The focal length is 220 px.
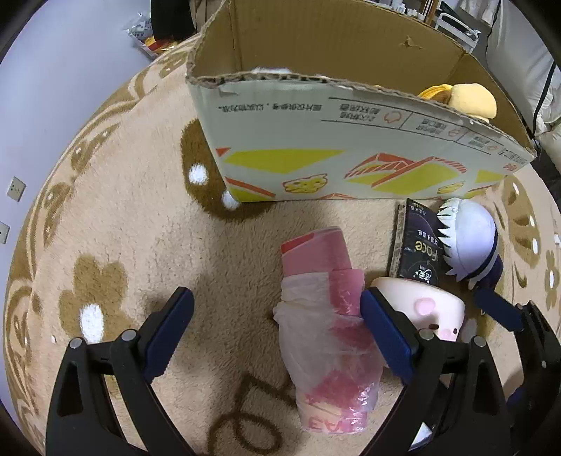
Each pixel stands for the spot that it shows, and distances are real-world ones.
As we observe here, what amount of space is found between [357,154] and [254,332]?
12.5cm

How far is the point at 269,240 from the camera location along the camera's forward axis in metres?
0.154

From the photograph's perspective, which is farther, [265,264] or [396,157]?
[265,264]

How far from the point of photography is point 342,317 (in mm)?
106

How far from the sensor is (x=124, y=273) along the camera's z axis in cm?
13.8

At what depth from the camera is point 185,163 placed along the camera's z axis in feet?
0.540

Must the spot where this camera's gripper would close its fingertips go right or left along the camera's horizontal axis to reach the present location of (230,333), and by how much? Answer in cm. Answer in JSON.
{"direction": "left", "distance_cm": 3.2}

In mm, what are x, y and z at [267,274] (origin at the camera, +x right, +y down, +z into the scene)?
(-7, 31, 146)

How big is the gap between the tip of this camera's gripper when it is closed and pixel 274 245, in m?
0.032

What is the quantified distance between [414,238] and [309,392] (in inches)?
4.92

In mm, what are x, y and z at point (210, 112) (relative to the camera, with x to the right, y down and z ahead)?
(-24, -41, 66)

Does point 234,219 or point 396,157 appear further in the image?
point 234,219

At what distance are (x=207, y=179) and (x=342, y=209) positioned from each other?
4.23 inches

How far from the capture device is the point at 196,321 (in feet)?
0.437

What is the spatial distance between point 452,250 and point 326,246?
0.108m

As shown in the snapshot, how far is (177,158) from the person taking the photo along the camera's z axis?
0.166m

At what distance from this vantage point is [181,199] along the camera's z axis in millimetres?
157

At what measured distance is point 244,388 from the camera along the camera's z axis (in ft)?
0.390

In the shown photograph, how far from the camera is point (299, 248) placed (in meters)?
0.130

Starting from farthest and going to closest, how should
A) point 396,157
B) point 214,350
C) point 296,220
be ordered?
point 296,220, point 214,350, point 396,157

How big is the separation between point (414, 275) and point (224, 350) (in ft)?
0.460

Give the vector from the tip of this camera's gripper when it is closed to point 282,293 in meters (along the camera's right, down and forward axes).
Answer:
(0.003, 0.005, 0.001)

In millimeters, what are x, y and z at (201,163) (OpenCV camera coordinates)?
(-62, -53, 164)

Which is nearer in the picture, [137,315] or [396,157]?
[396,157]

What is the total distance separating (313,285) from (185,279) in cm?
9.0

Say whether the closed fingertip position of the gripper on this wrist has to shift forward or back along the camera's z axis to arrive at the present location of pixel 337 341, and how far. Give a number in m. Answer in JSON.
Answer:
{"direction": "back", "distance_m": 0.028}

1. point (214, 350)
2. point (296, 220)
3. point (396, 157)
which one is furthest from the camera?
point (296, 220)
